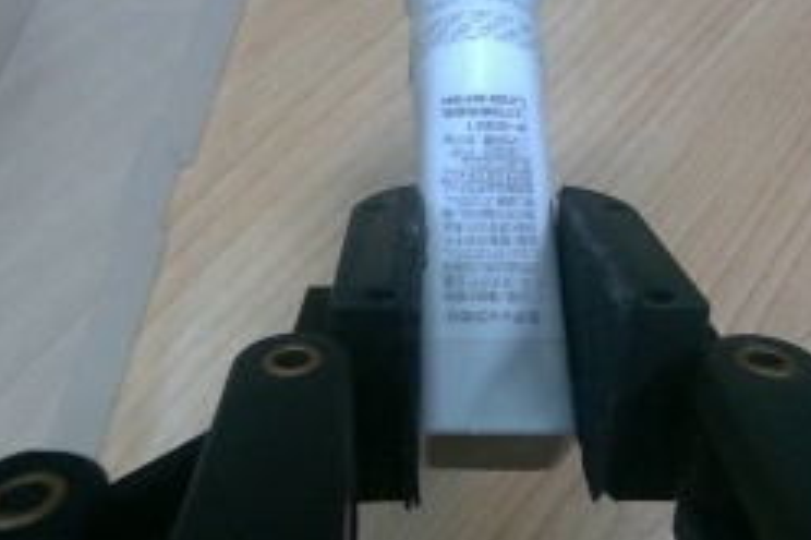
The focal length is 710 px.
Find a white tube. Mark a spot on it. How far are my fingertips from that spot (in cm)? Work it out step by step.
Where the fingertips would meet: at (482, 273), depth ≈ 11.4 cm
White tube: at (495, 384), depth ≈ 9.0 cm
Forward = object depth - fingertip depth = 9.0 - 11.4 = -2.4 cm
Right of the fingertips ≈ 0.0 cm
Down from the fingertips ≈ 1.3 cm
Total distance = √(forward² + right² + down²) = √((-2.4)² + 0.0² + 1.3²) = 2.7 cm
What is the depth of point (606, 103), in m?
0.18
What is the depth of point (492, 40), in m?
0.12
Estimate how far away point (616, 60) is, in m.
0.19
